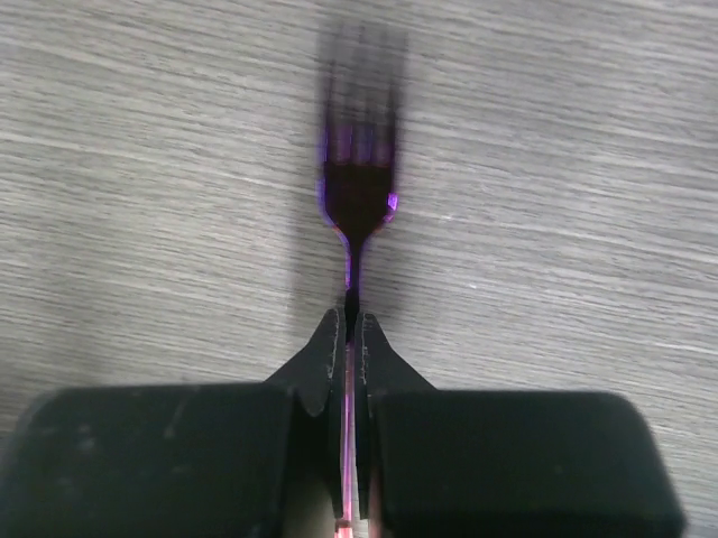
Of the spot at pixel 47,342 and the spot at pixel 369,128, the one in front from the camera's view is the spot at pixel 369,128.
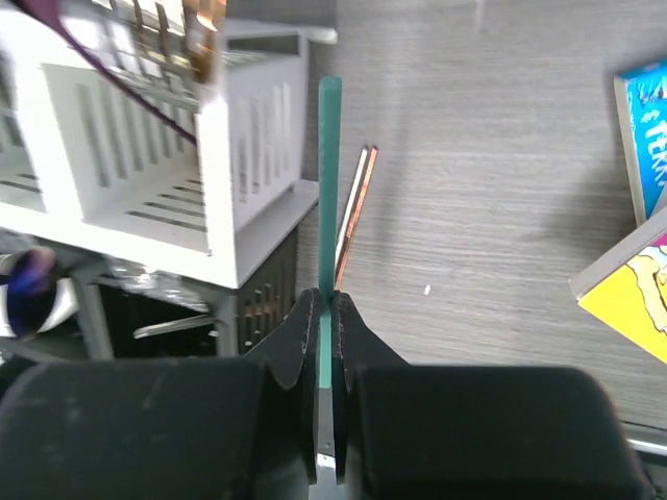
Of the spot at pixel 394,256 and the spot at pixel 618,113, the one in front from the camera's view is the spot at pixel 618,113.
